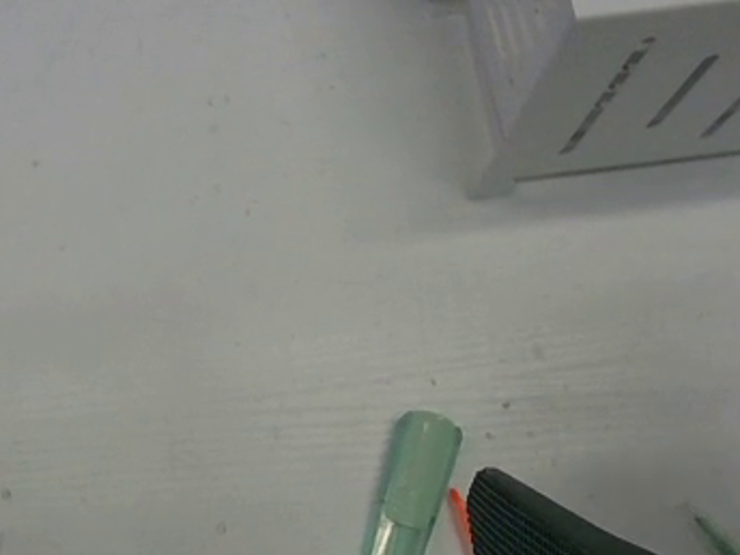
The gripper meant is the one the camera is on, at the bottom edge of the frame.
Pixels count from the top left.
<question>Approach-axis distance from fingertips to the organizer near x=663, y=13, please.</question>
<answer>Around 18.8 cm.</answer>
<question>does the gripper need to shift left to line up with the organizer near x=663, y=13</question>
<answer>No.</answer>
